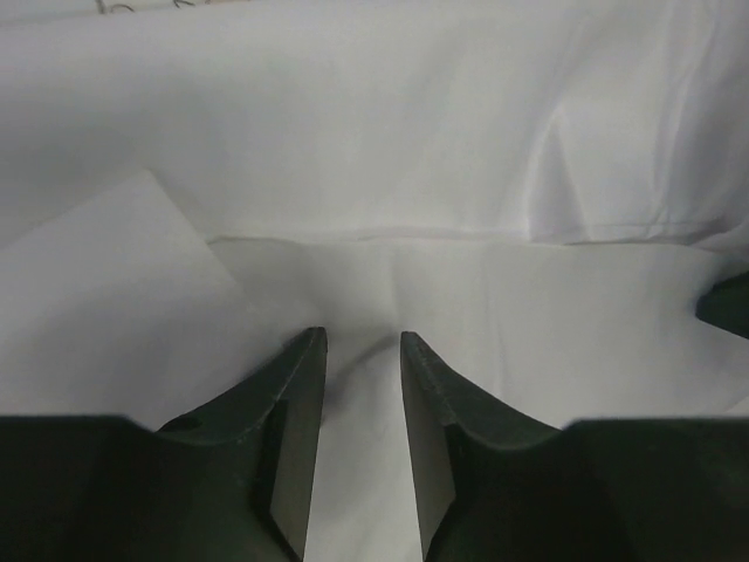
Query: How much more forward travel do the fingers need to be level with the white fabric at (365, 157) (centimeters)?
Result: 3.0 centimeters
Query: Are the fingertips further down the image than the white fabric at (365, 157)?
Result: yes
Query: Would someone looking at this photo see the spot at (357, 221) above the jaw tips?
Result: yes
